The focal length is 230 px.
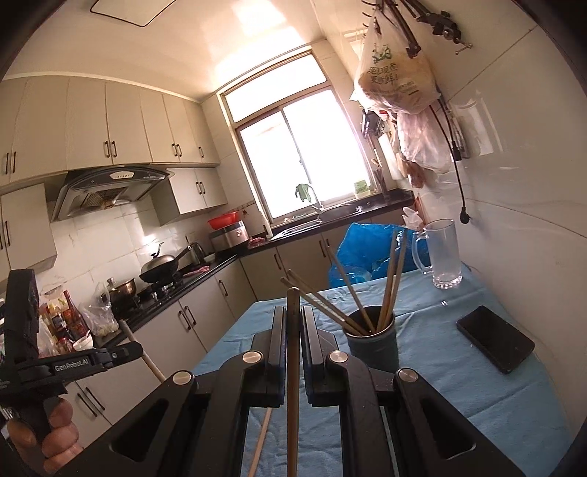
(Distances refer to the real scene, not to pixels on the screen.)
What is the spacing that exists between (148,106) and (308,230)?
1.760 m

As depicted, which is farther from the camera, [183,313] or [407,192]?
[407,192]

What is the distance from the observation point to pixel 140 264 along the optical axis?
1504 mm

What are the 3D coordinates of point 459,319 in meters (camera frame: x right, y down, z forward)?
(0.326, 0.125, 0.326)

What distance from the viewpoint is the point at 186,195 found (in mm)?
1777

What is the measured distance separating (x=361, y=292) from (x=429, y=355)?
314 millimetres

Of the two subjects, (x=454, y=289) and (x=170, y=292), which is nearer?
(x=454, y=289)

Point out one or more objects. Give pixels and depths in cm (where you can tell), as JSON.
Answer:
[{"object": "dark holder cup", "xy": [372, 341], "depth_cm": 27.3}, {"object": "glass mug", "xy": [440, 252]}]

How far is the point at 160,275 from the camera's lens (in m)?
1.334

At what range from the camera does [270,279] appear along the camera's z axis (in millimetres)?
1842

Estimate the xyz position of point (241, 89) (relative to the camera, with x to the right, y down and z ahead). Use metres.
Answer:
(-0.547, -1.875, 2.022)

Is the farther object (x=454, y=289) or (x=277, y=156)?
(x=277, y=156)

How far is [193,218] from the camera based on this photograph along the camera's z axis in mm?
2198

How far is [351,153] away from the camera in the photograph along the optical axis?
1931 mm

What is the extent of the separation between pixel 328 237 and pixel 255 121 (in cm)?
154.6

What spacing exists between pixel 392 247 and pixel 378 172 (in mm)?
1688

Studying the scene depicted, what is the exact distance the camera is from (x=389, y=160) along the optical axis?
5.021 feet

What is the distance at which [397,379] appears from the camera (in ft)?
0.207
